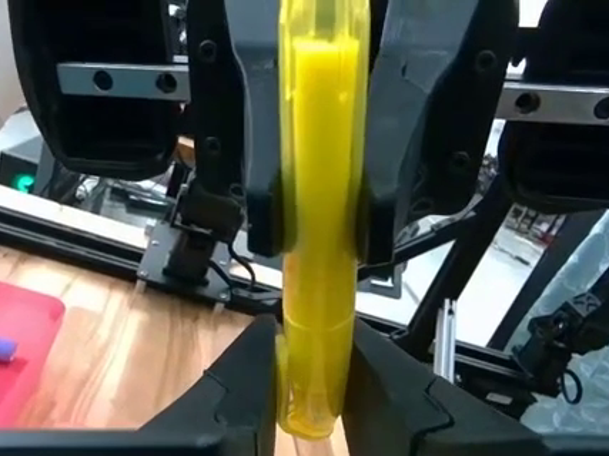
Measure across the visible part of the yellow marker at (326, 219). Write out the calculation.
Actual span ≈ 1.1 cm
Endpoints: (284, 219), (355, 220)
Span in the image = √((355 - 284)² + (220 - 219)²) = 71 px
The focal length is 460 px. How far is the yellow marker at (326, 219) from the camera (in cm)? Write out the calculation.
Depth = focal length · actual span / span in the image = 460 · 1.1 / 71 = 7.1 cm
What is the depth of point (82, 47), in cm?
14.2
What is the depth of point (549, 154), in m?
0.14
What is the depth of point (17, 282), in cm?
52.6
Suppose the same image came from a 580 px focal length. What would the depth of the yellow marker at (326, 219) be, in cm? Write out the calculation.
Depth = focal length · actual span / span in the image = 580 · 1.1 / 71 = 9.0 cm
